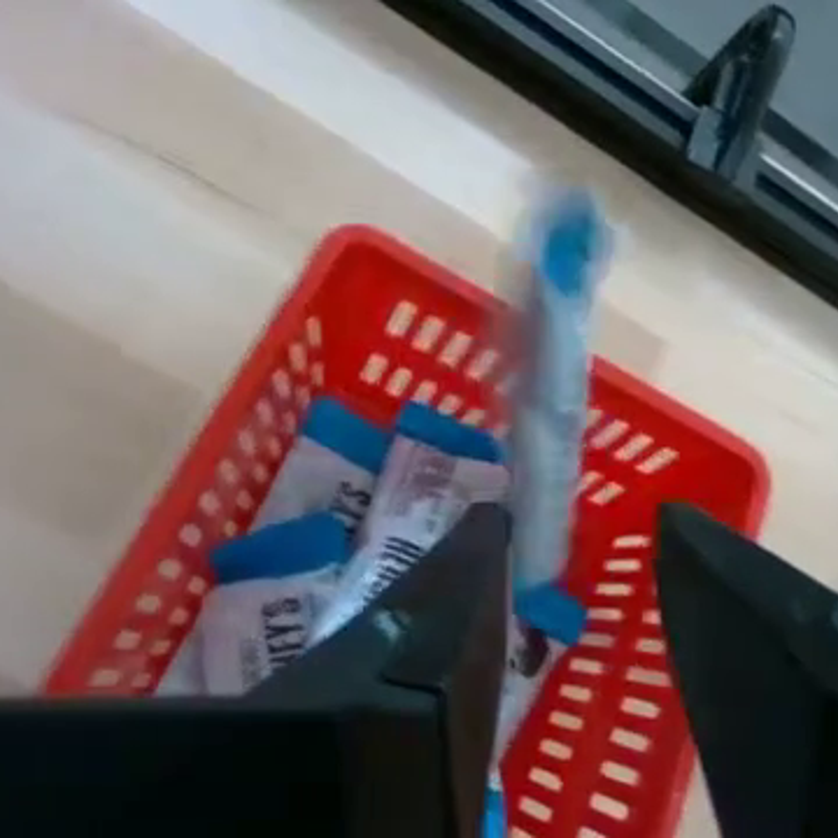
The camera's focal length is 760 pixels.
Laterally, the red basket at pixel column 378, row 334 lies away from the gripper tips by 4.5 centimeters to the left.
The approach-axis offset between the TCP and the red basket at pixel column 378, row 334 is 7.6 centimeters.
